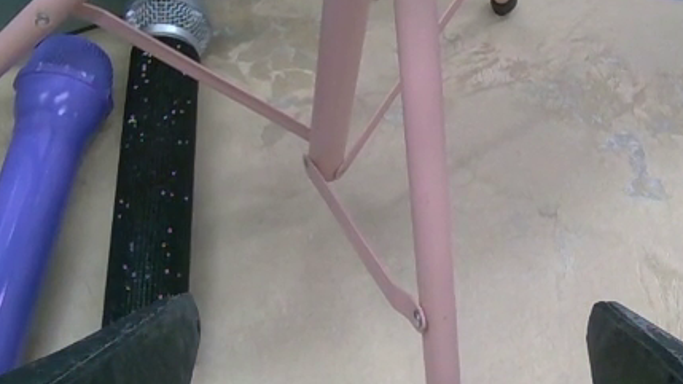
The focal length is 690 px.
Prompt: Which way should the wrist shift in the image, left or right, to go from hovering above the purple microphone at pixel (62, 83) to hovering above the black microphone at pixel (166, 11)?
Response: right

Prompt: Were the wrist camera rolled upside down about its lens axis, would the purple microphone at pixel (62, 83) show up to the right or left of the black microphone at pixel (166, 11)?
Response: right

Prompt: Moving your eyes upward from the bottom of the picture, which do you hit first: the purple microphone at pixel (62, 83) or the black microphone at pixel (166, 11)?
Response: the purple microphone

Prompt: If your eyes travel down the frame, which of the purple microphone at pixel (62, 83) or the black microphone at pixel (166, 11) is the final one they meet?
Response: the purple microphone

